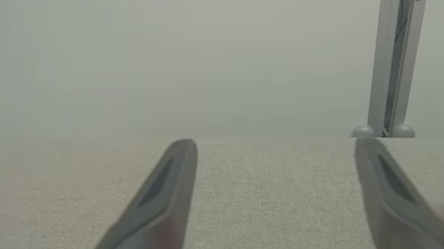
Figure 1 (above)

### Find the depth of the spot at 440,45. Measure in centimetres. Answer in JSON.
{"value_cm": 62.3}

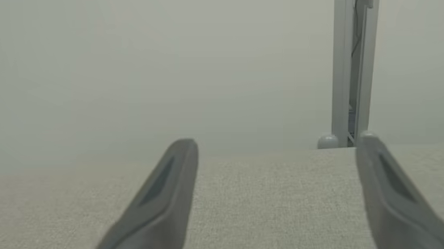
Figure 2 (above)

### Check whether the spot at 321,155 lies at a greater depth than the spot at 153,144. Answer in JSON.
{"value": false}

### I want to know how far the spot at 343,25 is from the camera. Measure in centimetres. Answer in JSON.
{"value_cm": 63.0}

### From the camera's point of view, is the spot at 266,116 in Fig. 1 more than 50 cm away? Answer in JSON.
{"value": true}

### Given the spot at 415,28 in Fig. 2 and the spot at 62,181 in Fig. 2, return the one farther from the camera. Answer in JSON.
{"value": "spot at 415,28 in Fig. 2"}

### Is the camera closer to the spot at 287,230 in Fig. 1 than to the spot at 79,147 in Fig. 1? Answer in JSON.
{"value": true}

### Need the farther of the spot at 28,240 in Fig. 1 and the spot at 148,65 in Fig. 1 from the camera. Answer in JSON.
{"value": "spot at 148,65 in Fig. 1"}

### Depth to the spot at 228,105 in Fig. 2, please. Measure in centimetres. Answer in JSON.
{"value_cm": 70.8}

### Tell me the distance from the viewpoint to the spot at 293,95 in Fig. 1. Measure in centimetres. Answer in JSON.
{"value_cm": 70.8}

